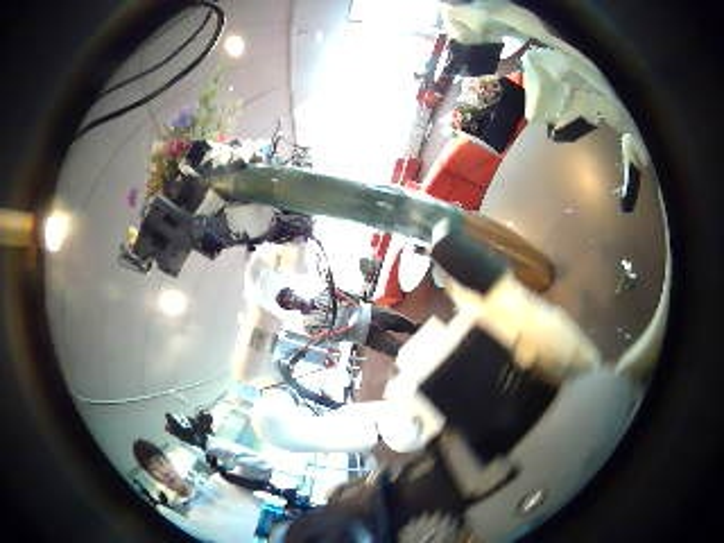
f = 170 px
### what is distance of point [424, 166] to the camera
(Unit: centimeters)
355 cm

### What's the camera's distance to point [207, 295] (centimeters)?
165 cm

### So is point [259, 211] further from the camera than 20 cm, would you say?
nope

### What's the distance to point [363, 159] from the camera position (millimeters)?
4220 mm

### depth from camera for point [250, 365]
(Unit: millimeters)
285 mm

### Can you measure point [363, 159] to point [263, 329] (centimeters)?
499 cm

